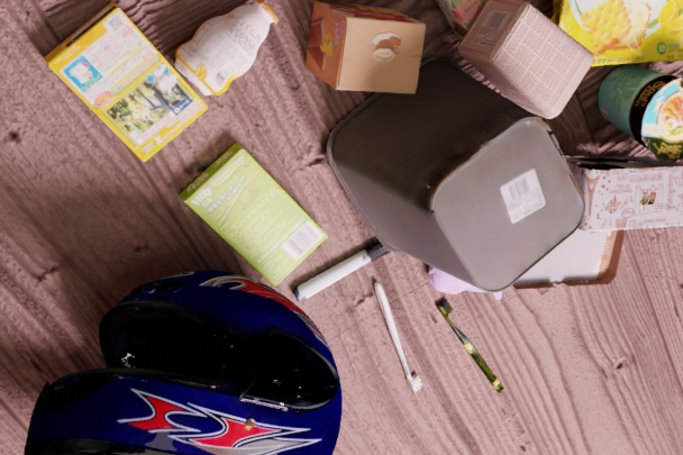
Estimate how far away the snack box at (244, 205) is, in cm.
113.9
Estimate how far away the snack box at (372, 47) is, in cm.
109.6
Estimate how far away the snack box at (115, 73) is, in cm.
102.1
